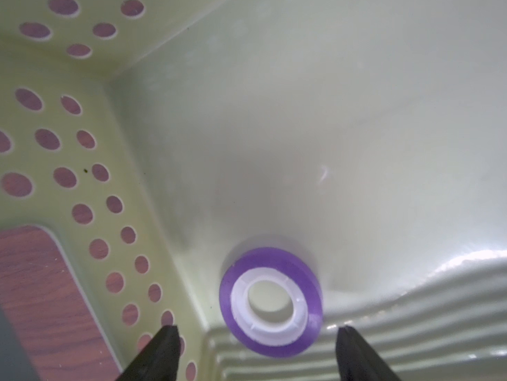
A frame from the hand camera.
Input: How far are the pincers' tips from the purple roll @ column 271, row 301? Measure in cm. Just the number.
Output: 2.7
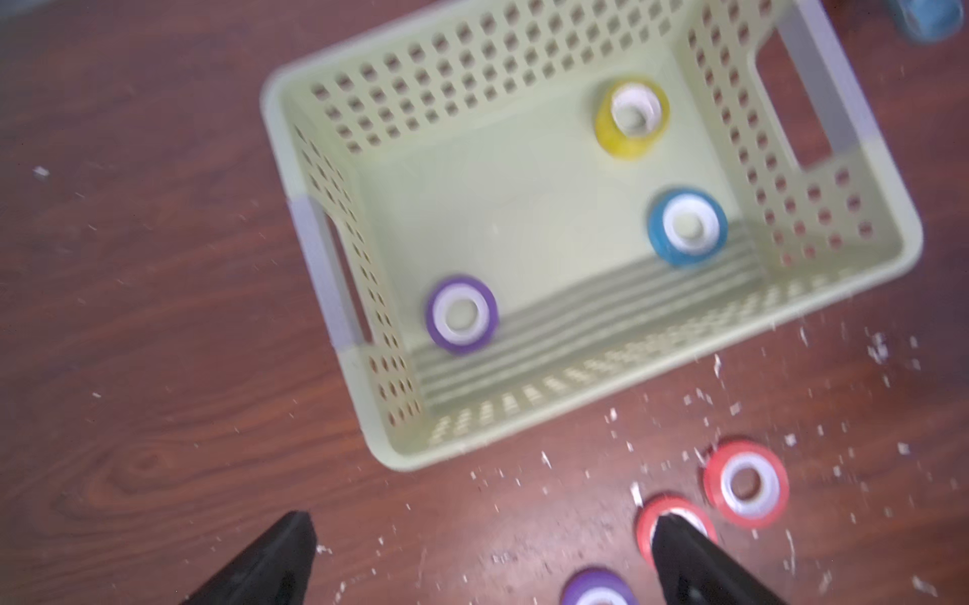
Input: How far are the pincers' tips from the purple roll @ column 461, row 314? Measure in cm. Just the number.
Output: 17.2
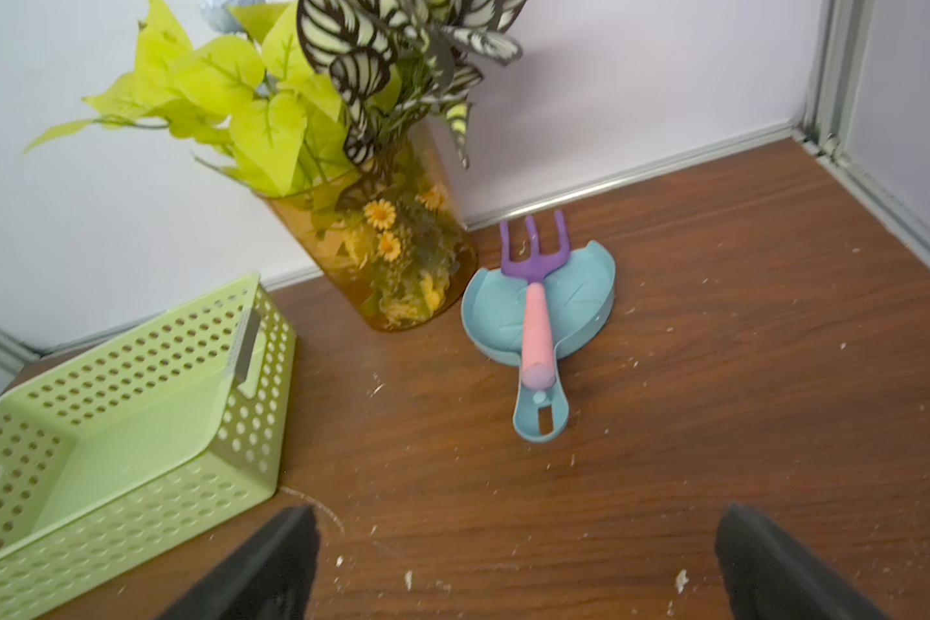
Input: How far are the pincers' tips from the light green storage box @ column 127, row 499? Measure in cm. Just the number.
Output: 35.7
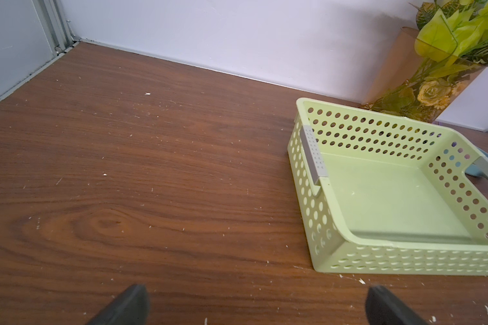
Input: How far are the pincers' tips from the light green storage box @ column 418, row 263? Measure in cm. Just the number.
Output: 21.2
